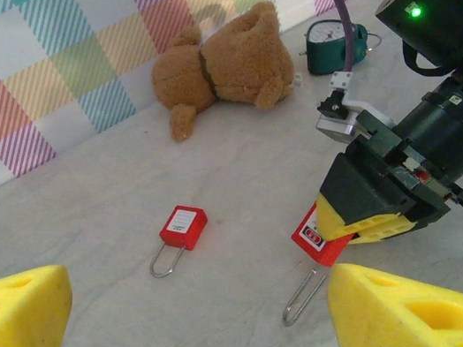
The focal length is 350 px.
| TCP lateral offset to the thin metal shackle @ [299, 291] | 0.09 meters right. |
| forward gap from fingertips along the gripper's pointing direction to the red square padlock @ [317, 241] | 0.17 meters. |
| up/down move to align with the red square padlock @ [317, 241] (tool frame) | 0.13 meters down. |
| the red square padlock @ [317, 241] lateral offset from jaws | 0.11 meters right. |
